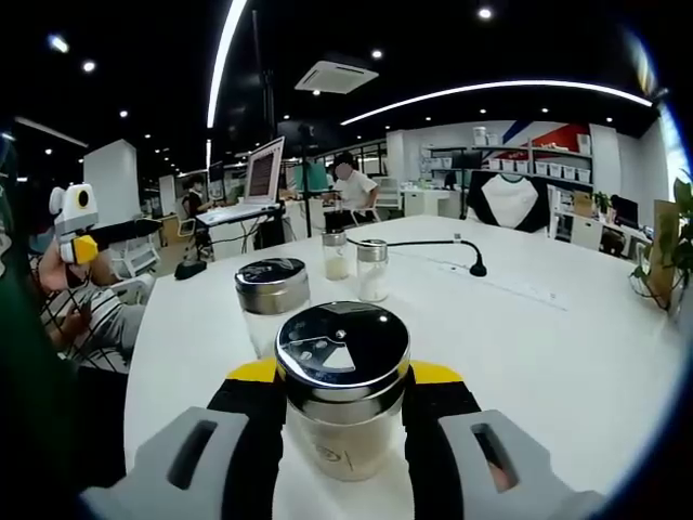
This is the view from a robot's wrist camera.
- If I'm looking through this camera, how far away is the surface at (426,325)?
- 10.7 inches
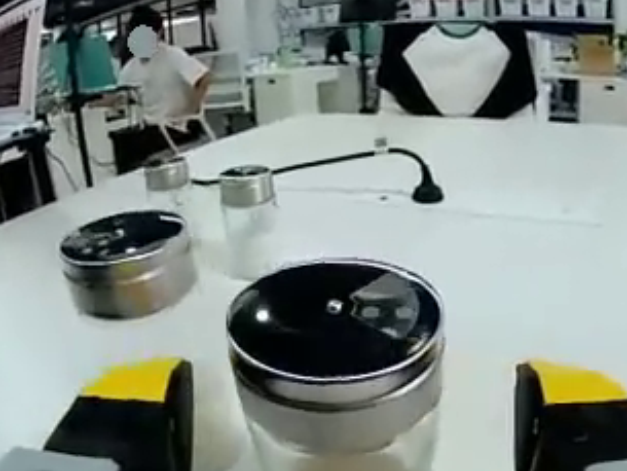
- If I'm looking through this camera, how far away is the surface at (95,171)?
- 80.6 inches
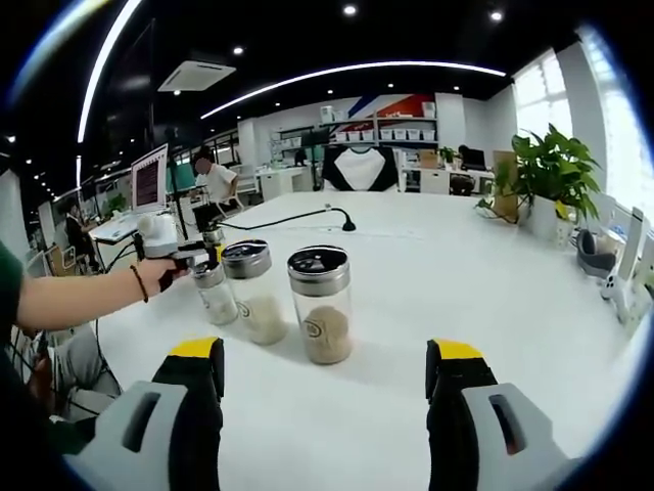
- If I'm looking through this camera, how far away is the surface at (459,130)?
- 141.0 inches
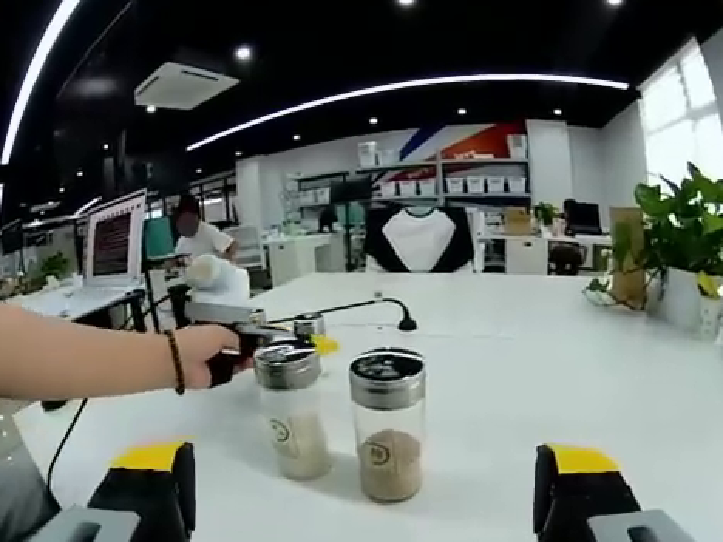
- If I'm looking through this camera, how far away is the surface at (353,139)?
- 217.8 inches
